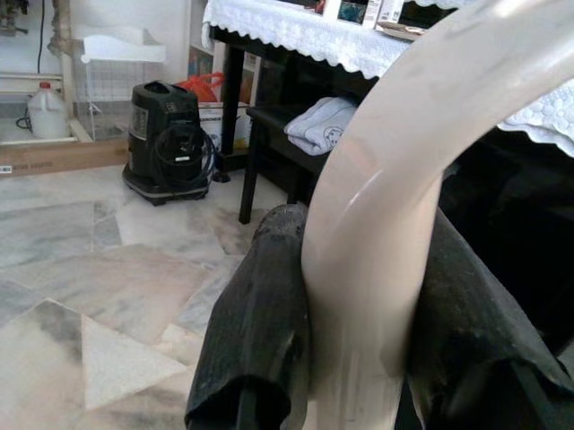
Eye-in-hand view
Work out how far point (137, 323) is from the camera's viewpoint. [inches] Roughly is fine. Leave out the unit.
36
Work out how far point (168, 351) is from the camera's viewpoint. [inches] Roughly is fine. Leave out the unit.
34
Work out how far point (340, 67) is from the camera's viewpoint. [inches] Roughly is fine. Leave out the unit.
40
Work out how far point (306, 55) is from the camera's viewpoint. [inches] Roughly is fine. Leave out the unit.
43
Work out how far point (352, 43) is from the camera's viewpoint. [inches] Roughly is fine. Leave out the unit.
38
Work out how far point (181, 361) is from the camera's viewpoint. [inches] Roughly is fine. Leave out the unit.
34
